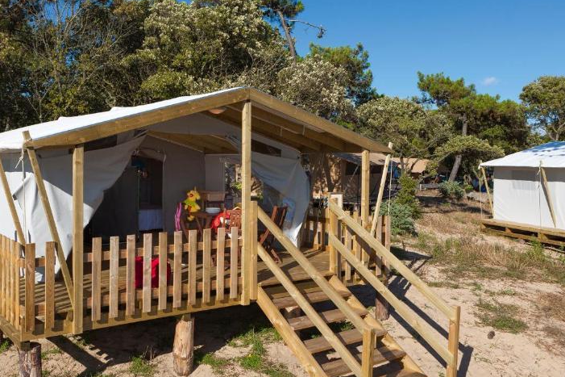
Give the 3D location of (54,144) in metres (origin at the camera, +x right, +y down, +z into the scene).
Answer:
(-2.25, -0.43, 4.93)

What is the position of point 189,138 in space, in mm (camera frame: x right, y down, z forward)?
(-1708, -912, 9305)

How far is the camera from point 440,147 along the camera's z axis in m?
25.8

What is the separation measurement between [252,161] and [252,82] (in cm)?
1398

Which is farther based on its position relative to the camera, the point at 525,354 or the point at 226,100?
the point at 525,354

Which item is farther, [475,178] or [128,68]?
[475,178]

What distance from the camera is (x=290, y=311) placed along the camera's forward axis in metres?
7.30

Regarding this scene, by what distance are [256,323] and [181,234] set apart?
313cm

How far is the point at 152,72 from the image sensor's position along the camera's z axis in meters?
22.5

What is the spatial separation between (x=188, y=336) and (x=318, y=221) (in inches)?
142

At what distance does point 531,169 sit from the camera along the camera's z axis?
18.0 m

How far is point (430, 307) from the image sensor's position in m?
9.65

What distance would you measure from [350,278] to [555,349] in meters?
3.46

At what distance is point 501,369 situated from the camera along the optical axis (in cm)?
740

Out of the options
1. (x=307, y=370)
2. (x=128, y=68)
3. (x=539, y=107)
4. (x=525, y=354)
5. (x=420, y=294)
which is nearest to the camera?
(x=307, y=370)

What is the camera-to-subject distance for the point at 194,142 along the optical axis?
9.51 meters

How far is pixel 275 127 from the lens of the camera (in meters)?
7.99

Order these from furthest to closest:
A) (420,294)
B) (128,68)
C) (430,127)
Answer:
(430,127), (128,68), (420,294)

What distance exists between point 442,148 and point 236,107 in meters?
20.7

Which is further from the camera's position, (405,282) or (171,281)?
(405,282)

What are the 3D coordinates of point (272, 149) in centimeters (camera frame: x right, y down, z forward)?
(-17, -65, 869)

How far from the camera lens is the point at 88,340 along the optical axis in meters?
7.50

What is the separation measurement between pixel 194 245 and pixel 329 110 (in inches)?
731
